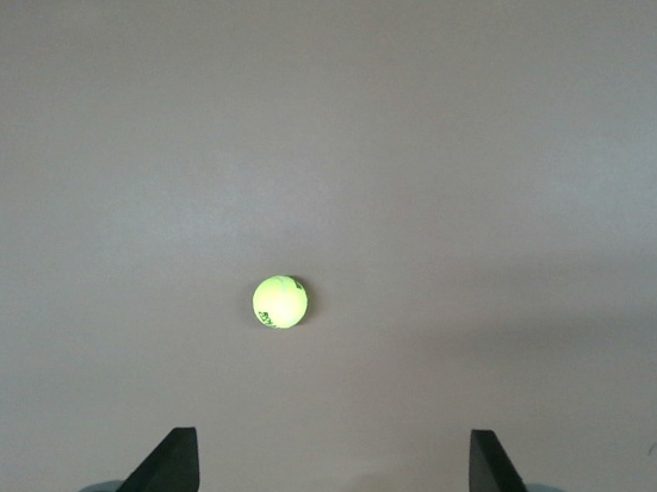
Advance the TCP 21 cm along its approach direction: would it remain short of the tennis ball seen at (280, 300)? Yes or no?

yes

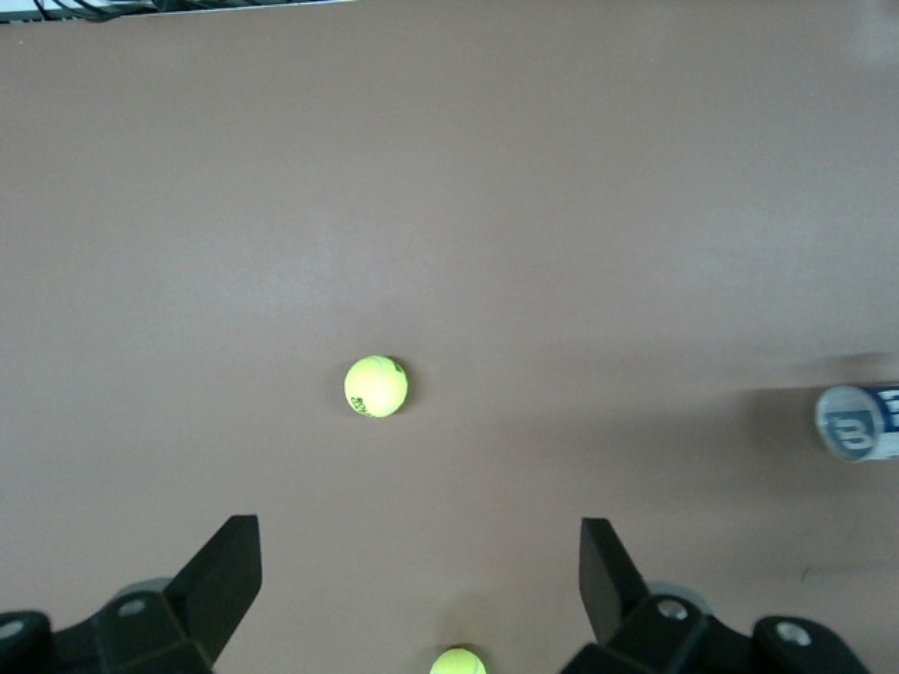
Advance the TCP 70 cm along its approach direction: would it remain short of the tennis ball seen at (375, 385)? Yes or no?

no

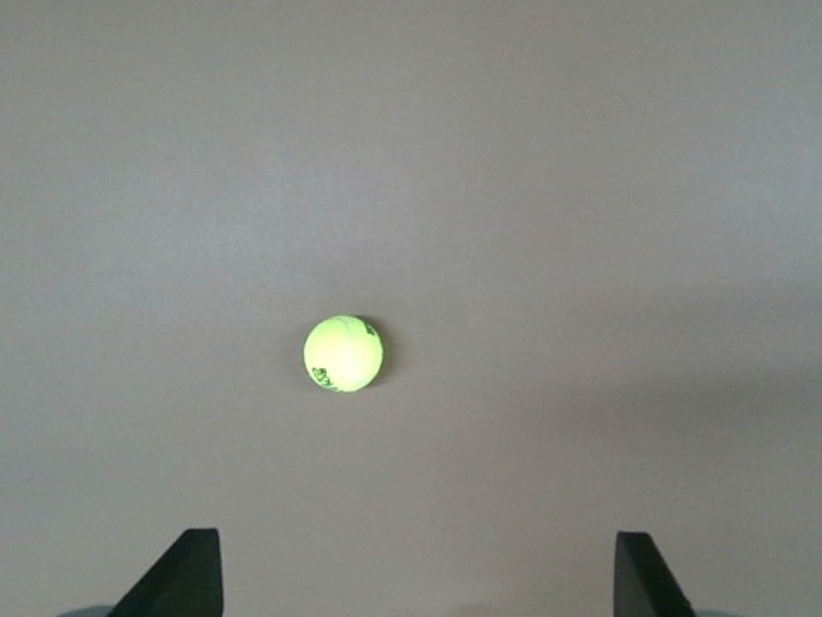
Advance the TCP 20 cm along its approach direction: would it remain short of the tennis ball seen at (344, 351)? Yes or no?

yes

